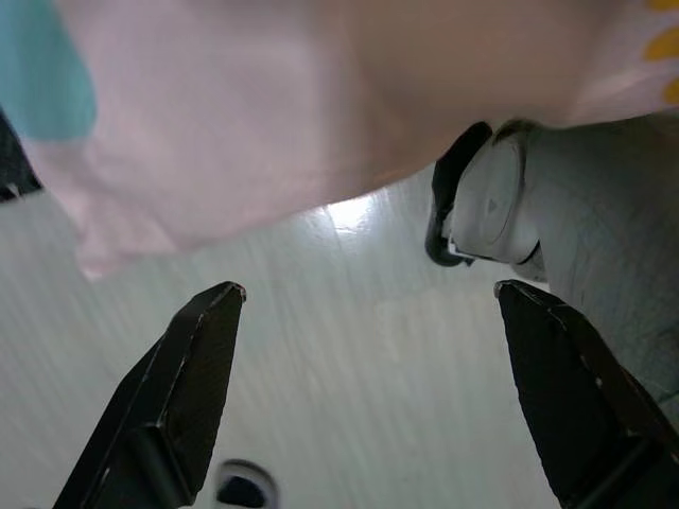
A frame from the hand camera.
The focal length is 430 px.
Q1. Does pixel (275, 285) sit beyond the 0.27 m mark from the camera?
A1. Yes.

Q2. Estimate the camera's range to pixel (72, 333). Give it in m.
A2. Pixel (72, 333) appears at a camera distance of 0.716 m.

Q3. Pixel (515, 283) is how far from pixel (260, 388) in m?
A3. The Euclidean distance from pixel (260, 388) to pixel (515, 283) measures 0.678 m.

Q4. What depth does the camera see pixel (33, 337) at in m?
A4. The depth of pixel (33, 337) is 0.721 m.

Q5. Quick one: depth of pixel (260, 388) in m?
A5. Pixel (260, 388) appears at a camera distance of 0.723 m.

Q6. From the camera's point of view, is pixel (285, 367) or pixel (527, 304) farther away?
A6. Comparing how far pixel (527, 304) and pixel (285, 367) are from the camera, the farther is pixel (285, 367).

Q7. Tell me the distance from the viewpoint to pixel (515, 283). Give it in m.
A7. The distance from the camera to pixel (515, 283) comes out to 0.106 m.

